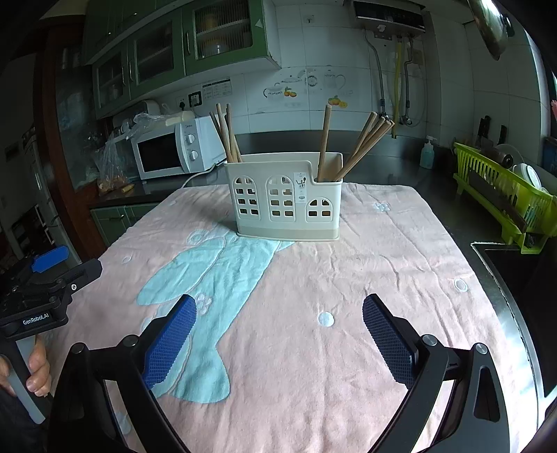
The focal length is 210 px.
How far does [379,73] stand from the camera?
0.749 metres

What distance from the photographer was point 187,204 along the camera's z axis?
581 mm

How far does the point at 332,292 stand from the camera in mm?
277

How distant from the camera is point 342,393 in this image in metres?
0.164

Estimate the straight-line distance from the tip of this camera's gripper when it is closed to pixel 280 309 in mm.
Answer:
147

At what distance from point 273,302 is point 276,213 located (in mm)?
155

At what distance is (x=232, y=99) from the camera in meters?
0.986

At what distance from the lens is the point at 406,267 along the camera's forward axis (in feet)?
0.971

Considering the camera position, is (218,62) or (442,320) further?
(218,62)

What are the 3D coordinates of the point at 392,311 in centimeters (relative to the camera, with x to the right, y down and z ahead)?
(14.9, 9.5, 23.7)

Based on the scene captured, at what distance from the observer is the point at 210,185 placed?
0.728 meters

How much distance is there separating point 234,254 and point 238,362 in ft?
0.646

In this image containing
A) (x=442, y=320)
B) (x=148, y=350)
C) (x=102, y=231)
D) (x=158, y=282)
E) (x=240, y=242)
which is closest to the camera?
(x=148, y=350)

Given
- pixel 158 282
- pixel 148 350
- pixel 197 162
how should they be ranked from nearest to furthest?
1. pixel 148 350
2. pixel 158 282
3. pixel 197 162

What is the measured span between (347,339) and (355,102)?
1101 millimetres

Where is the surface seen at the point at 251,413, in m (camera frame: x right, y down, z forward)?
(-0.025, 0.171, 0.155)

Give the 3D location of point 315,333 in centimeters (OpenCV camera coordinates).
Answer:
(4.4, 11.2, 23.0)

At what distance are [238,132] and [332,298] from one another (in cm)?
110.2

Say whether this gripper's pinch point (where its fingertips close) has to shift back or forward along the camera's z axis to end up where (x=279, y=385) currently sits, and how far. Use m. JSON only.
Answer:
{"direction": "forward", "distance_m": 0.052}

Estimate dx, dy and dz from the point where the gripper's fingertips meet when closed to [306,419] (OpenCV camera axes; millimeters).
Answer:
(26, 135, 17)

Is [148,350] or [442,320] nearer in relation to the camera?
[148,350]

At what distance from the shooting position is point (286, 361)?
0.204m

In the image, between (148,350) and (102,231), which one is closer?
(148,350)

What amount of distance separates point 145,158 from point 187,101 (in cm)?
44.6

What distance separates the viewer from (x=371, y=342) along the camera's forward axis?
0.680 feet

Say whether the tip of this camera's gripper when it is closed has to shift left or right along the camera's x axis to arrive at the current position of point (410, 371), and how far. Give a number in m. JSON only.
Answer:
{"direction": "right", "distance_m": 0.047}

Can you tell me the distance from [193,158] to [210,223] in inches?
20.89
